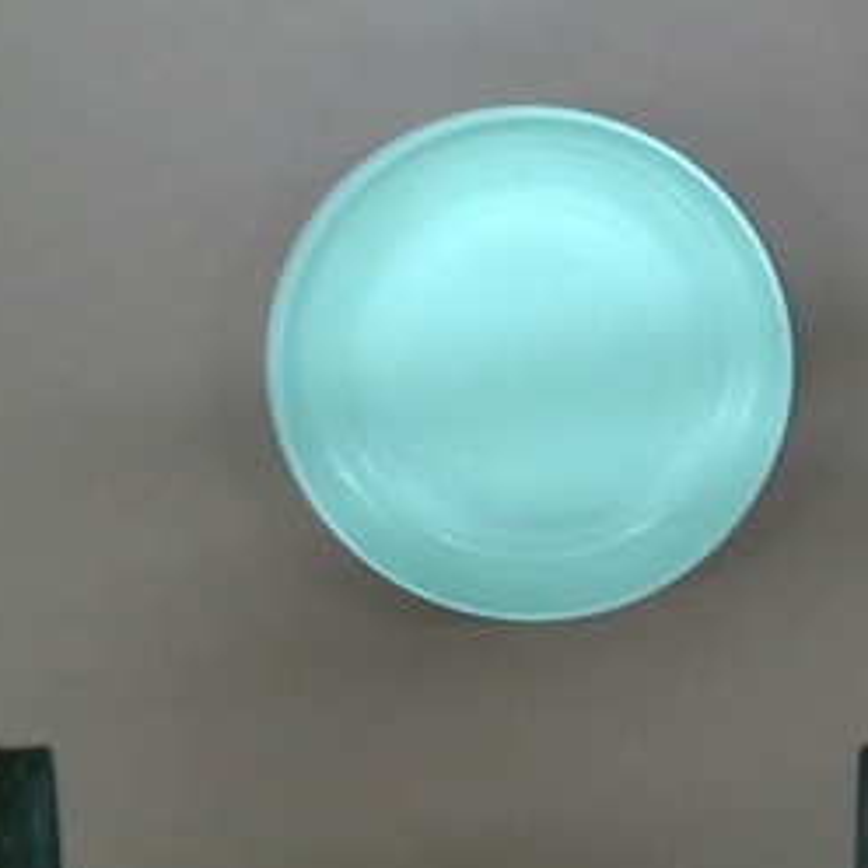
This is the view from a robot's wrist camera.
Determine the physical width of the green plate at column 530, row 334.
0.199 m
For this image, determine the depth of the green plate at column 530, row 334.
0.534 m
